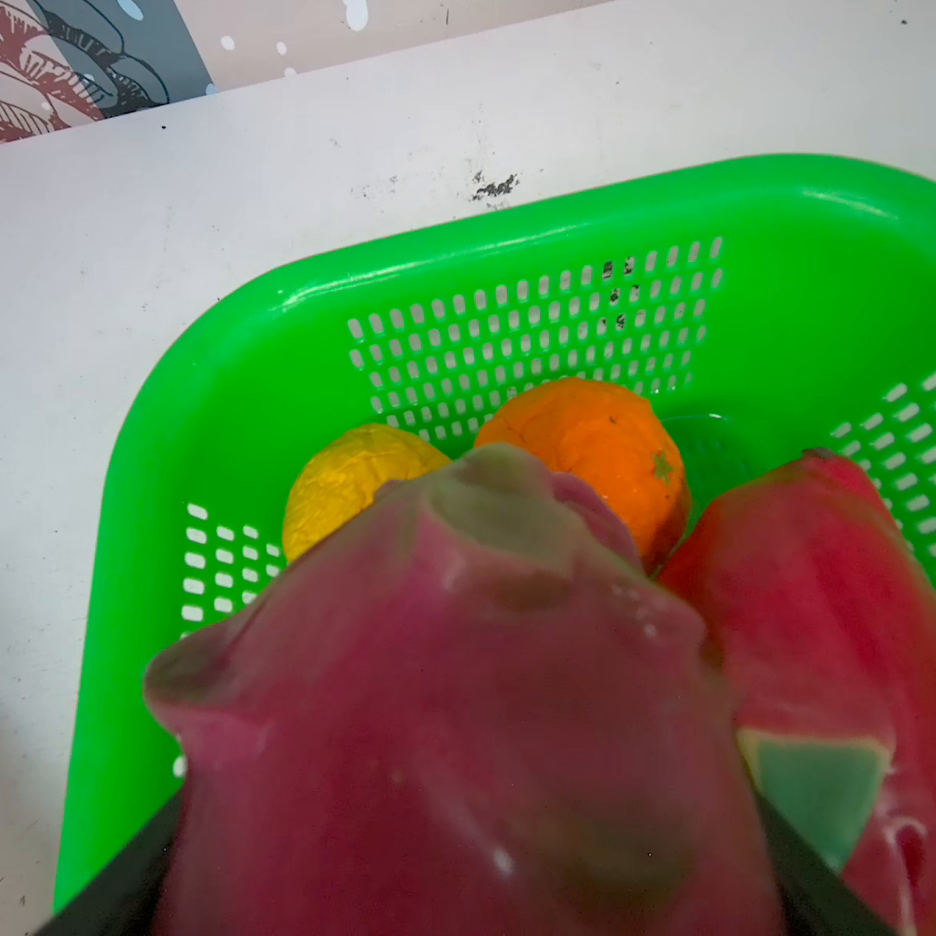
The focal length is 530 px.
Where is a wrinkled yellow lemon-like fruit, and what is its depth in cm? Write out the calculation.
Position in the image: (373, 456)
Edges: (284, 519), (416, 436)
Size in the image = √((416 − 284)² + (519 − 436)²) = 156 px
Physical size ≈ 5.2 cm
Depth = focal length × physical size / size in the image = 530 × 5.2 / 156 = 17.7 cm
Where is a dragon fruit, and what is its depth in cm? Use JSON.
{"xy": [877, 746], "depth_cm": 10.1}
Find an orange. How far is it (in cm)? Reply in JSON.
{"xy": [581, 423], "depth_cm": 16.0}
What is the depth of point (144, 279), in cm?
31.5
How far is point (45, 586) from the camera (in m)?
0.247
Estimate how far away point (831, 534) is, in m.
0.129
